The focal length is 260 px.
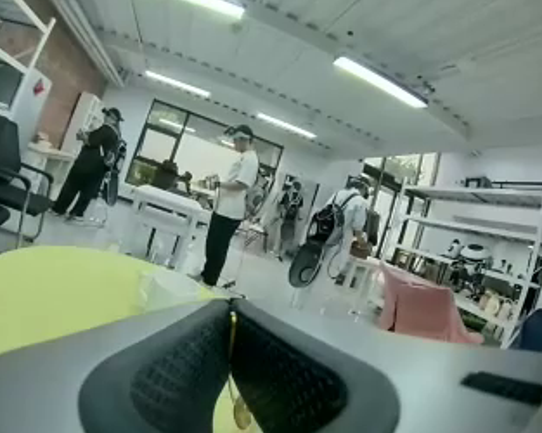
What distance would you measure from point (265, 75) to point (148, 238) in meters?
3.361

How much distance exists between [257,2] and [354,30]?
3.778ft

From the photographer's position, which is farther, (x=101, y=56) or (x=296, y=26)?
(x=101, y=56)

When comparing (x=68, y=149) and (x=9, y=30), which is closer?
(x=9, y=30)

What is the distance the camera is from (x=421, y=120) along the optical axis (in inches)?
163.41

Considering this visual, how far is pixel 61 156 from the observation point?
10.874 feet

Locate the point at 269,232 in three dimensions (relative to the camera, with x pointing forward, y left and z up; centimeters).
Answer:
(648.0, 3.6, -40.7)

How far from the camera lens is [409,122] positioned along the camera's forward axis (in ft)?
14.260

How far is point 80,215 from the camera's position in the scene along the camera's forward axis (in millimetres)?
3329

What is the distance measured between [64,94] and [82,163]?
2.006 metres

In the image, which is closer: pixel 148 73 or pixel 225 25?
pixel 225 25

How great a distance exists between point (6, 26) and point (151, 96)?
367.4 cm

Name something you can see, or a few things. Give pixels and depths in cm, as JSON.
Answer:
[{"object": "distance", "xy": [234, 193], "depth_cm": 259.6}]

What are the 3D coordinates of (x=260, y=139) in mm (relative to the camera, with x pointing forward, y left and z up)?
(5846, 214, 1769)

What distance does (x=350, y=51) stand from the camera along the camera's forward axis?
286.8cm

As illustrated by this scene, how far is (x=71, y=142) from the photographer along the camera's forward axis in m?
4.311

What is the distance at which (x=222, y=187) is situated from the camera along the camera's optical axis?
2593 millimetres

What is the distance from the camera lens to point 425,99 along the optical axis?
2828 mm
